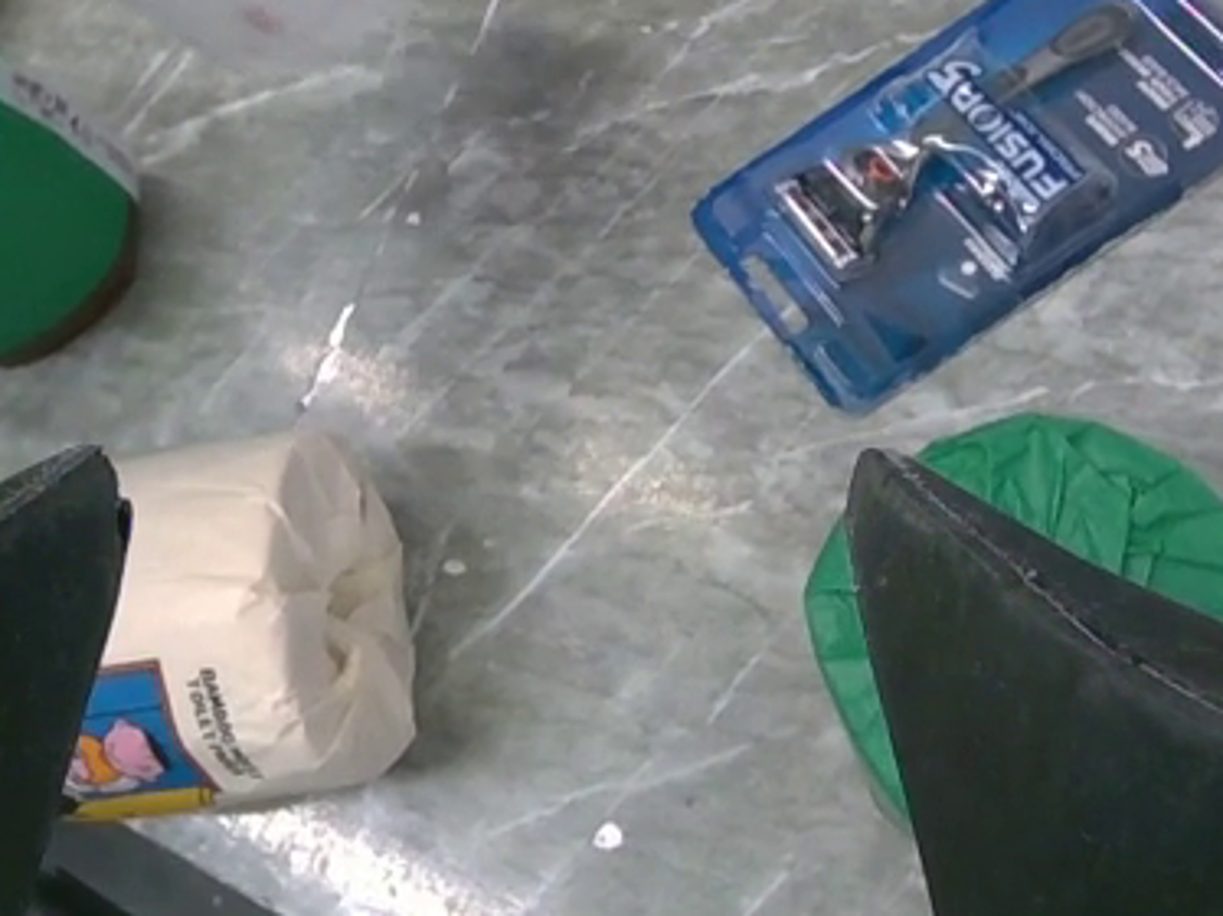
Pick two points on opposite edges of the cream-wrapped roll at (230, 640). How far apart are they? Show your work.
Real size ~ 10.8 cm
Edges: (209, 447), (248, 798)
Size in pixels = sqrt((248 - 209)**2 + (798 - 447)**2) = 353 px
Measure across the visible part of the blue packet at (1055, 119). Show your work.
Real size ~ 19.6 cm
Edges: (763, 316), (1219, 9)
Size in pixels = sqrt((1219 - 763)**2 + (316 - 9)**2) = 550 px
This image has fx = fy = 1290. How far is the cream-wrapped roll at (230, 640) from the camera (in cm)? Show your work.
Depth = focal length * real size / size in pixels = 1290 * 10.8 / 353 = 39.5 cm
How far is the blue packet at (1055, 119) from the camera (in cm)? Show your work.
Depth = focal length * real size / size in pixels = 1290 * 19.6 / 550 = 46.0 cm
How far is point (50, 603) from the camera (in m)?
0.128
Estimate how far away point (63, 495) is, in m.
0.131
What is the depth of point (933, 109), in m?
0.450
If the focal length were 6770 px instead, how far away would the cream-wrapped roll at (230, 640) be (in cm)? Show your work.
Depth = focal length * real size / size in pixels = 6770 * 10.8 / 353 = 207.1 cm
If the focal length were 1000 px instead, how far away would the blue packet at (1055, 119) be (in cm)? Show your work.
Depth = focal length * real size / size in pixels = 1000 * 19.6 / 550 = 35.6 cm
